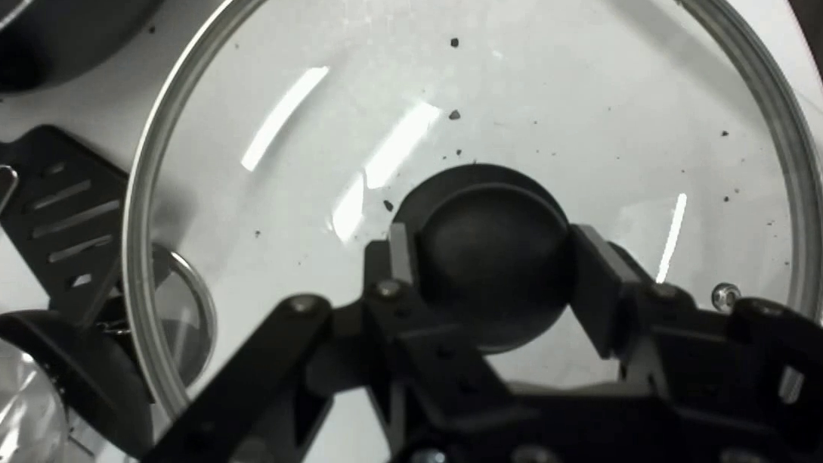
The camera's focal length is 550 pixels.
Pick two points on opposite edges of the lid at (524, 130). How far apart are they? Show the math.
Real size ≈ 23.5 cm
Opposite edges: (130, 190), (789, 91)
Size in pixels = √((789 − 130)² + (190 − 91)²) = 666 px
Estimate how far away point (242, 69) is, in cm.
30.6
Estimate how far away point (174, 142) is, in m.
0.313
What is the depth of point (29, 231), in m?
0.301
